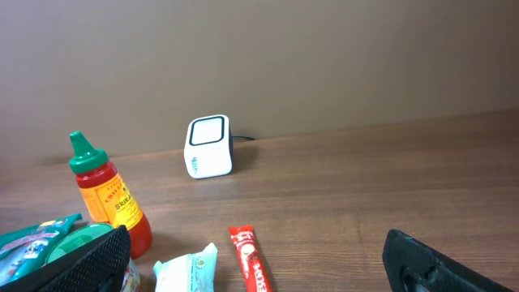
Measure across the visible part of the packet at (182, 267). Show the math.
Real size ≈ 7.3 cm
Edges: (153, 267), (215, 267)
Size in the image = 215 − 153 = 62 px
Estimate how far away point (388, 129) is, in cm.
56.6
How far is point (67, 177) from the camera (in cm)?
64.2
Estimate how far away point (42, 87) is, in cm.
64.5
